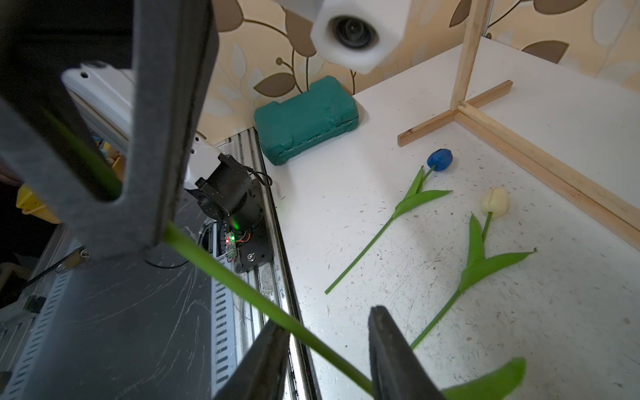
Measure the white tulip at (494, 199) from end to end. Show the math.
Physical span ≈ 4.3 cm
Edge pixels: (494, 188), (494, 217)
Span in pixels = 217 - 188 = 29 px
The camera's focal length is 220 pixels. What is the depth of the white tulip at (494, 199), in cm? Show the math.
Depth = focal length * physical span / span in pixels = 220 * 4.3 / 29 = 32.6 cm
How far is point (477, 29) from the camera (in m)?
0.35
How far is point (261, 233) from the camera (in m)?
0.43
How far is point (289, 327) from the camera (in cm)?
8.3
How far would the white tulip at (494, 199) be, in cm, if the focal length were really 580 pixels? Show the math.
Depth = focal length * physical span / span in pixels = 580 * 4.3 / 29 = 86.0 cm
